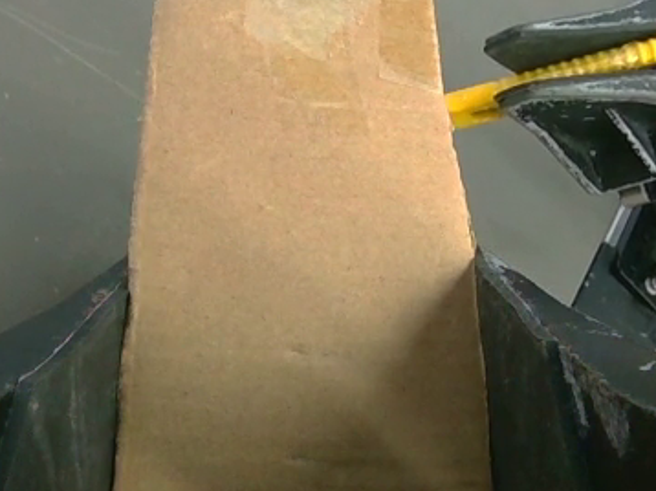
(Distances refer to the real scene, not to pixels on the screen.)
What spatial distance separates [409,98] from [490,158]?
16.39 inches

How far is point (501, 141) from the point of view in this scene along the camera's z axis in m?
0.554

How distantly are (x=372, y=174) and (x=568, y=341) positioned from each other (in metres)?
0.051

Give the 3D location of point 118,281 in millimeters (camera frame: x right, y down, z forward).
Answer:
(-35, 6, 121)

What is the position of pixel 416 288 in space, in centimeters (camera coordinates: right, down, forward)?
(1.5, 0.7, 12.6)

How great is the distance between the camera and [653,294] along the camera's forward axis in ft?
1.862

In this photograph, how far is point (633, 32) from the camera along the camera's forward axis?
0.233 metres

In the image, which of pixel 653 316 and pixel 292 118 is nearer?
pixel 292 118

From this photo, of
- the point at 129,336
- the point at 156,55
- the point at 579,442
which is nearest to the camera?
the point at 579,442

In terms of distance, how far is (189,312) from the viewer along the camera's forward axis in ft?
0.389

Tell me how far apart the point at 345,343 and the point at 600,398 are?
0.049m

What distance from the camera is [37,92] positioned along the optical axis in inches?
14.86

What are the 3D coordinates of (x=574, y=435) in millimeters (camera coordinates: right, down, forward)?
(29, 22, 86)

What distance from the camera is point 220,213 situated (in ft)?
0.412

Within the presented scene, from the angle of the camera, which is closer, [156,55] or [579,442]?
[579,442]

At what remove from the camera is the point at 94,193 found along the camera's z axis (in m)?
0.377

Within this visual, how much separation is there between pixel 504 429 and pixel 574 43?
0.158 metres

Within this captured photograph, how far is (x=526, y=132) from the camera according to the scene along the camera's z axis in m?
0.573

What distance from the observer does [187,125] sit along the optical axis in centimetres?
13.1

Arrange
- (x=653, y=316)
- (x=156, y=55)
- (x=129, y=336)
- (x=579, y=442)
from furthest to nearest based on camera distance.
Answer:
(x=653, y=316) → (x=156, y=55) → (x=129, y=336) → (x=579, y=442)

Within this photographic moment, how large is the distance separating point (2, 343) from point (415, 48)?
0.314 ft

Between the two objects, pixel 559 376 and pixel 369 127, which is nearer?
pixel 559 376
